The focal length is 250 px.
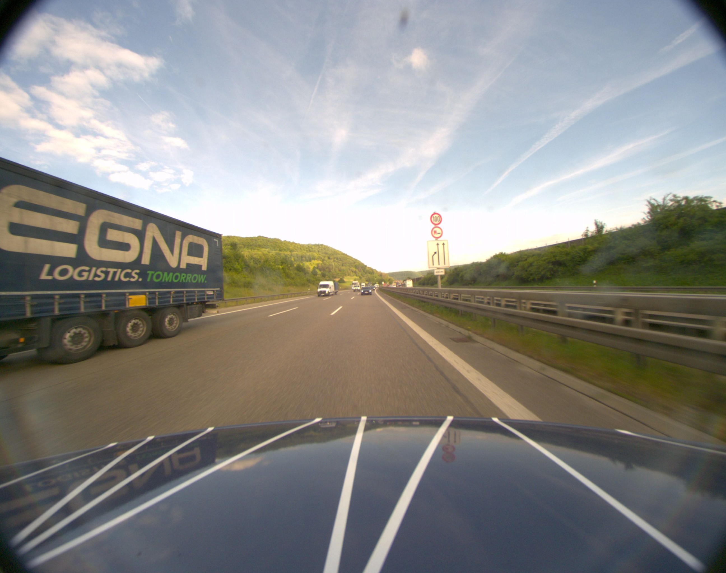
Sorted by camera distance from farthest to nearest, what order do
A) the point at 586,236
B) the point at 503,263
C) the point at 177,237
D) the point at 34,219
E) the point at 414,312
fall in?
the point at 503,263 > the point at 586,236 > the point at 414,312 > the point at 177,237 > the point at 34,219

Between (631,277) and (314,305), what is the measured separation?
31.0 metres

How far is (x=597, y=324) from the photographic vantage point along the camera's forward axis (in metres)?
5.38

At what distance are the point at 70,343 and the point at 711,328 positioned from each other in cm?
1032

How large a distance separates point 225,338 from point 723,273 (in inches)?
1315

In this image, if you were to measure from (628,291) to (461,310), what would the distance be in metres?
22.7

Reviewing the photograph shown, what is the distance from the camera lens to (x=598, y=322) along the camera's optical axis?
17.4ft

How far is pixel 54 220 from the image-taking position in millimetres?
5283

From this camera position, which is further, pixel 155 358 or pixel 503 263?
pixel 503 263

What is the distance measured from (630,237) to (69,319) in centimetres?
4107

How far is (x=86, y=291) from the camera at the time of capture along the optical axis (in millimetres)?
5842

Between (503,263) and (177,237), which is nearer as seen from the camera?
(177,237)

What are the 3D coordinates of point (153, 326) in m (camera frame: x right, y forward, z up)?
(-6.36, 7.70, -1.12)

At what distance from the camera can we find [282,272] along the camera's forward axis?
7335 cm

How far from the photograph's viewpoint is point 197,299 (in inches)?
379

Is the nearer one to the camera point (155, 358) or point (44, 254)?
point (44, 254)

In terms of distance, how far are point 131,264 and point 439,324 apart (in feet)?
32.6

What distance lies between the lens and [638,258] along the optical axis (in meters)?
25.0

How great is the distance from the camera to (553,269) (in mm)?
35793

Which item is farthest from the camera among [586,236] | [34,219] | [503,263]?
[503,263]

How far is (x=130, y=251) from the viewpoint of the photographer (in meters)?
6.96

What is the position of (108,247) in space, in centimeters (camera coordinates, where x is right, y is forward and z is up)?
(-641, 639, 105)

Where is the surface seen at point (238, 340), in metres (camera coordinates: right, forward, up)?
(-4.12, 8.31, -1.67)
